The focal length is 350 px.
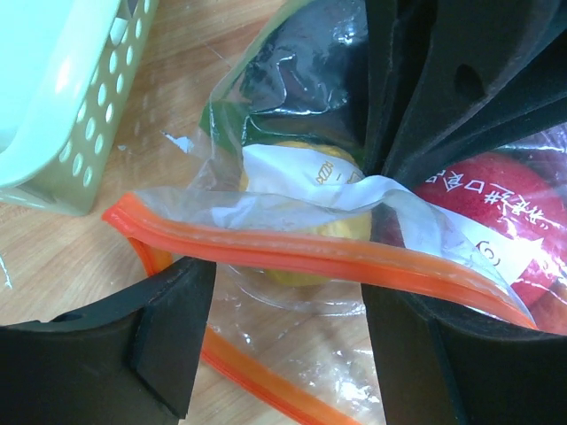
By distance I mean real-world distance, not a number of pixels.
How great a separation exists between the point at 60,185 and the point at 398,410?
12.9cm

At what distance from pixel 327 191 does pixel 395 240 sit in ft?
0.091

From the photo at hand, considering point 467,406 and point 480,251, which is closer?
point 467,406

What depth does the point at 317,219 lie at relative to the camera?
0.112m

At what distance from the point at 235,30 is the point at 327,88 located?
10.1 centimetres

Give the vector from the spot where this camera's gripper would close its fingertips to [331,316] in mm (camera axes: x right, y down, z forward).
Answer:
(23, 33, 27)

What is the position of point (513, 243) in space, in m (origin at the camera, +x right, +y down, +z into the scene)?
(0.082, 0.010, 0.125)

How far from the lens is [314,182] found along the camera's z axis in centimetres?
12.2

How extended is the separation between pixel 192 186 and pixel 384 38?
11.3 cm

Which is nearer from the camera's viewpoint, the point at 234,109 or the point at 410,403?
the point at 410,403

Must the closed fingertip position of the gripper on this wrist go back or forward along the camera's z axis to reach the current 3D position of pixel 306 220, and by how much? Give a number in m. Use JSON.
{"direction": "back", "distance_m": 0.038}

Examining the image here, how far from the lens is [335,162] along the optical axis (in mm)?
128

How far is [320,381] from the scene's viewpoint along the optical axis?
16.9 centimetres

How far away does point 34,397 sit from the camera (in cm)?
5.0

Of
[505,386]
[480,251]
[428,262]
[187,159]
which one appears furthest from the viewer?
[187,159]

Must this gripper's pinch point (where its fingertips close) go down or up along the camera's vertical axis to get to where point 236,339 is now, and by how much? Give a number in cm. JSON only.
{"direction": "down", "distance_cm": 4.0}

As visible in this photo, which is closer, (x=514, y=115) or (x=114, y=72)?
(x=514, y=115)

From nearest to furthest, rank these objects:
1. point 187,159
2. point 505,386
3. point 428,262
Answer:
point 505,386
point 428,262
point 187,159

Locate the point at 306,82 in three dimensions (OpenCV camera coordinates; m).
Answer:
(0.006, -0.049, 0.127)

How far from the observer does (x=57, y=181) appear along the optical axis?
11.3cm

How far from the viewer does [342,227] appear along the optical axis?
112 millimetres

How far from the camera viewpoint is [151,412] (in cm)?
8.6

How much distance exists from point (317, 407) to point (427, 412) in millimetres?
99

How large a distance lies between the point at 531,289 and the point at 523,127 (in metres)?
0.057

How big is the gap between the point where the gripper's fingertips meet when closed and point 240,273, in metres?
0.032

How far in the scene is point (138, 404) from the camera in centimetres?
7.8

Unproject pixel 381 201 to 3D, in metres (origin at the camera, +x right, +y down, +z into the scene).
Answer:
(0.030, -0.005, 0.113)
